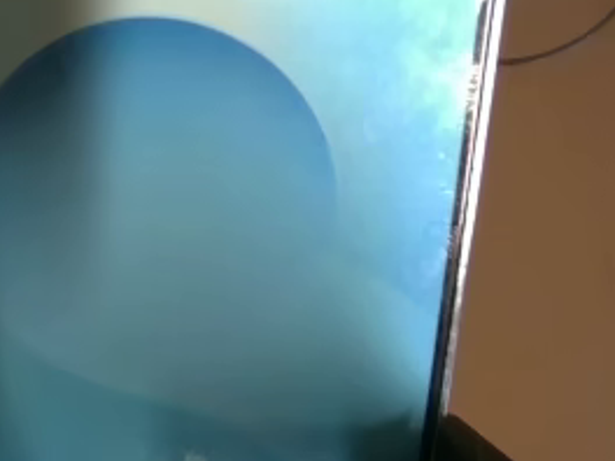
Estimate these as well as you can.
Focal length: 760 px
> Can you measure the spot at (108, 187) to the spot at (271, 110)? Measure in cm.
Roughly 1.9 cm.
> Given the spot at (567, 201) and the spot at (108, 187), return the one farther from the camera.
Farther: the spot at (567, 201)
> what depth is the spot at (173, 168) at
Measure in cm.
The depth is 7.8 cm.
> Depth of the spot at (355, 101) from the viewer? Measure in cm.
8.1 cm, roughly.
